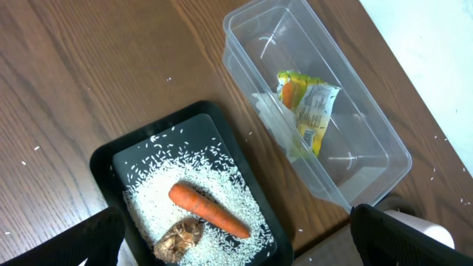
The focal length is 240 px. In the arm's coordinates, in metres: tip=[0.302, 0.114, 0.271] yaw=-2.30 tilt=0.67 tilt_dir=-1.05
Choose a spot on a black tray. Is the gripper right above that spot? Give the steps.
Black tray: pixel (112, 181)
Going straight down, the gripper lands at: (191, 185)
Offset right in the image ≈ -0.111 m
Offset up in the image ≈ 0.006 m
Image right, in the arm's axes = (cos(yaw), sin(yaw)) = (cos(-2.30), sin(-2.30)) = (-0.666, -0.746)
Image up, in the arm's axes = (-sin(yaw), cos(yaw)) = (0.746, -0.666)
Move = offset right × image right + offset up × image up = -0.111 × (-0.666, -0.746) + 0.006 × (0.746, -0.666) = (0.078, 0.079) m
Target = tip + move = (0.302, 0.114) + (0.078, 0.079) = (0.380, 0.193) m
Length of the move = √(0.078² + 0.079²) = 0.111 m
Lined up (within 0.02 m)? 0.111 ≥ 0.02, so no
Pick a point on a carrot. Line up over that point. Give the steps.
Carrot: pixel (185, 196)
Going straight down, the gripper lands at: (191, 185)
Offset right in the image ≈ -0.010 m
Offset up in the image ≈ -0.013 m
Image right, in the arm's axes = (cos(yaw), sin(yaw)) = (cos(-2.30), sin(-2.30)) = (-0.666, -0.746)
Image up, in the arm's axes = (-sin(yaw), cos(yaw)) = (0.746, -0.666)
Move = offset right × image right + offset up × image up = -0.010 × (-0.666, -0.746) + (-0.013) × (0.746, -0.666) = (-0.003, 0.016) m
Target = tip + move = (0.302, 0.114) + (-0.003, 0.016) = (0.299, 0.130) m
Length of the move = √((-0.003)² + 0.016²) = 0.016 m
Lined up to begin with (within 0.02 m)? 0.016 < 0.02, so yes
